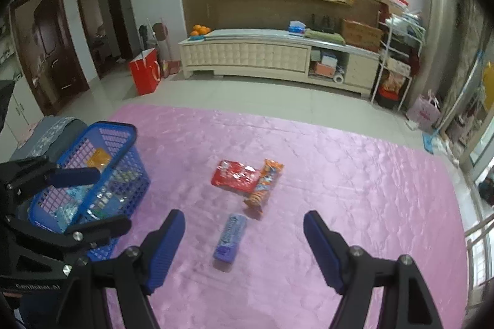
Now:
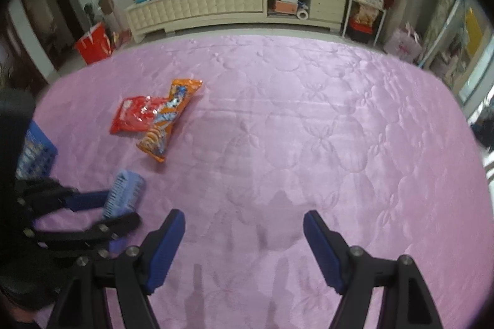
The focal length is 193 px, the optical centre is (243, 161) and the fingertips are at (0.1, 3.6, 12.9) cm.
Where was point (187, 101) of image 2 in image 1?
[275, 177]
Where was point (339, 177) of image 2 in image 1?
[353, 232]
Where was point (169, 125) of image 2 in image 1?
[266, 192]
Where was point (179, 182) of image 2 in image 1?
[270, 227]
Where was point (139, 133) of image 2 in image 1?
[238, 191]
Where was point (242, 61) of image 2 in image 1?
[304, 150]
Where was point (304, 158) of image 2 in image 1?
[336, 221]
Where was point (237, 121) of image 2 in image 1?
[302, 195]
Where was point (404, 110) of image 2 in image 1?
[401, 192]
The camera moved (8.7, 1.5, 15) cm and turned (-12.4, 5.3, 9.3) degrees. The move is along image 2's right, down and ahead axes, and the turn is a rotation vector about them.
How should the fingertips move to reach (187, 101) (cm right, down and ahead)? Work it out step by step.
Same point in image 1: (275, 177)
Lens distortion: small
Without the rotation = (275, 177) rotated by (12.4, -5.3, -9.3) degrees = (256, 131)
Parallax in x = 256 - 187 = 69 px
Pixels from centre = 256 - 243 = 13 px
Depth = (focal length * move right - pixels from centre * move ahead) / parallax = (193 * 8.7 - 13 * 15) / 69 = (1679.1 - 195) / 69 = 1484.1 / 69 = 21.5 cm
Right of the camera ~ -6.6 cm
Down from the camera ~ -7.1 cm
Offset = (right, down, depth) - fingertips = (-6.6, -7.1, 21.5) - (0.1, 3.6, 12.9) = (-6.7, -10.7, 8.6) cm
Between the fingers? no
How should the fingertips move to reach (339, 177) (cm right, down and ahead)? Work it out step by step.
Same point in image 1: (353, 232)
Lens distortion: too large to triangulate
Depth by eye ~ 16.3 cm
Right of the camera ~ 8.9 cm
Down from the camera ~ 1.5 cm
Offset = (right, down, depth) - fingertips = (8.9, 1.5, 16.3) - (0.1, 3.6, 12.9) = (8.8, -2.1, 3.4) cm
Between the fingers? no
